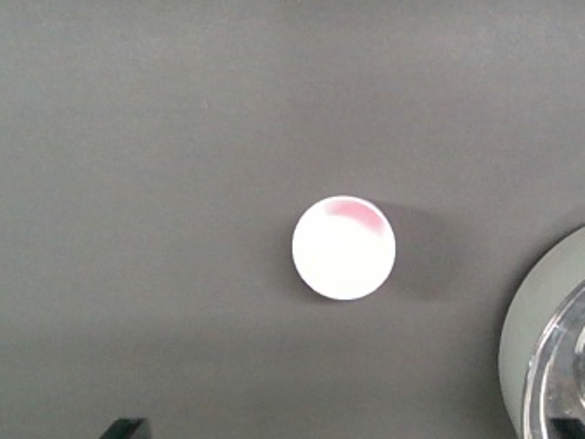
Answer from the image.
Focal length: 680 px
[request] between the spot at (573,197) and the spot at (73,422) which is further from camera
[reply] the spot at (73,422)
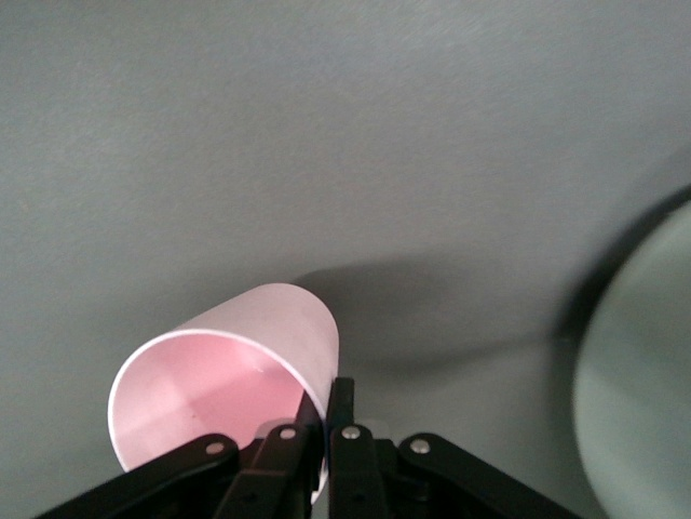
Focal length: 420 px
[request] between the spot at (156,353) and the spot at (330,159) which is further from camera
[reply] the spot at (330,159)
